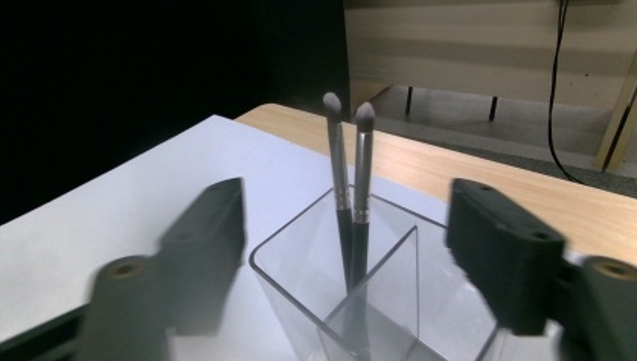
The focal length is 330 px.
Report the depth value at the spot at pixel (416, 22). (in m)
1.299 m, roughly.
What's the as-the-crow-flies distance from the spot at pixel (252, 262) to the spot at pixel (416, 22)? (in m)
Around 1.404 m.
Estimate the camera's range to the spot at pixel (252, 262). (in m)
About 0.131 m.
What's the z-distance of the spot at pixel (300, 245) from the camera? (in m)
I'd estimate 0.155 m.
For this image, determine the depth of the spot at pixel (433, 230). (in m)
Its depth is about 0.133 m.
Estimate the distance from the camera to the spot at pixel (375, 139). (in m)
Maybe 0.416 m.
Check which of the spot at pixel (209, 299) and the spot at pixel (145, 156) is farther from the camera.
It's the spot at pixel (145, 156).
